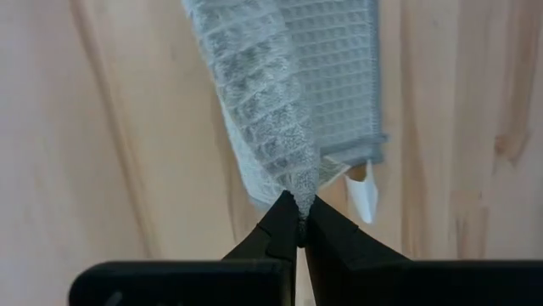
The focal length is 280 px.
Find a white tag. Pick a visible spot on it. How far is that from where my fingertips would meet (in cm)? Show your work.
Where the fingertips would meet: pixel (299, 204), depth ~ 11.0 cm
White tag: pixel (362, 189), depth ~ 19.7 cm
Forward = object depth - fingertip depth = 19.7 - 11.0 = 8.7 cm
Right of the fingertips ~ 5.4 cm
Down from the fingertips ~ 0.5 cm
Straight-line distance = sqrt(forward**2 + right**2 + down**2) = sqrt(8.7**2 + 5.4**2 + 0.5**2) = 10.3 cm
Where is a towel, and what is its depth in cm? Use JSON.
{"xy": [327, 131], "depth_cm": 18.2}
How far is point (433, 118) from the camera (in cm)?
20.3
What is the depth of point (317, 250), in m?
0.079
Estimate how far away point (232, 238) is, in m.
0.183
